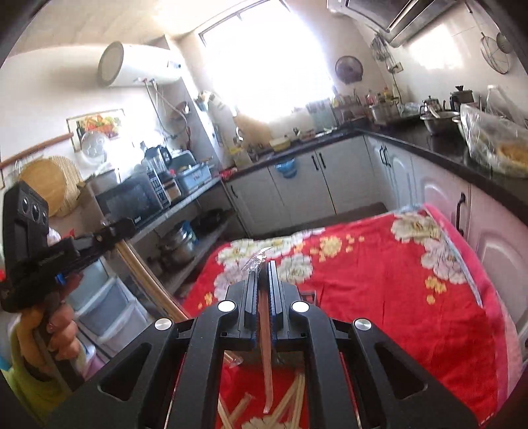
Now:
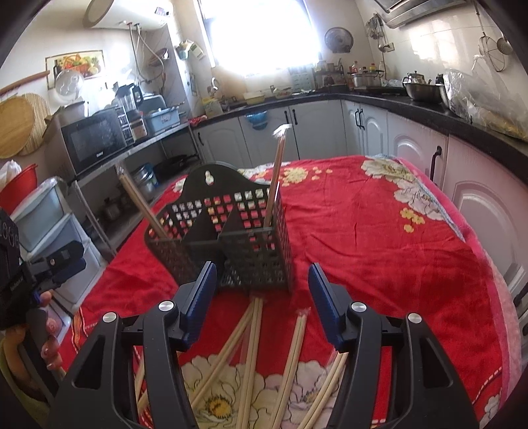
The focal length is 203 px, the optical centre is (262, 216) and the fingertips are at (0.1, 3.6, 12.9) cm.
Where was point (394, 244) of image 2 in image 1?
[416, 319]
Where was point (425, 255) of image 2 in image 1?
[440, 328]
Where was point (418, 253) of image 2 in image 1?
[435, 326]
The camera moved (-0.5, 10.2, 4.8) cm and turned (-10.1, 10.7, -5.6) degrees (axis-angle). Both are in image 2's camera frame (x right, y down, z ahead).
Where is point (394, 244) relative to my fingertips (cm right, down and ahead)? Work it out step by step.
In image 1: (416, 319)
Lens distortion: too large to triangulate
Estimated depth ~ 24.5 cm
Right of the camera ~ 19.0 cm
Down from the camera ~ 4.0 cm
From the fingertips = (right, down, depth) - fingertips = (19.0, 4.0, 24.5) - (0.1, 3.6, 12.9) = (18.9, 0.4, 11.6) cm
Is that point where the fingertips would close? no
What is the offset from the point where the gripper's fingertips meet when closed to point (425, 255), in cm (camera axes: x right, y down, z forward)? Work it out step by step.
In image 1: (440, 328)
Lens distortion: too large to triangulate
Estimated depth ~ 20.2 cm
Right of the camera ~ 21.7 cm
Down from the camera ~ 5.2 cm
From the fingertips = (right, down, depth) - fingertips = (21.7, 5.2, 20.2) - (0.1, 3.6, 12.9) = (21.6, 1.6, 7.3) cm
Is that point where the fingertips would close? no
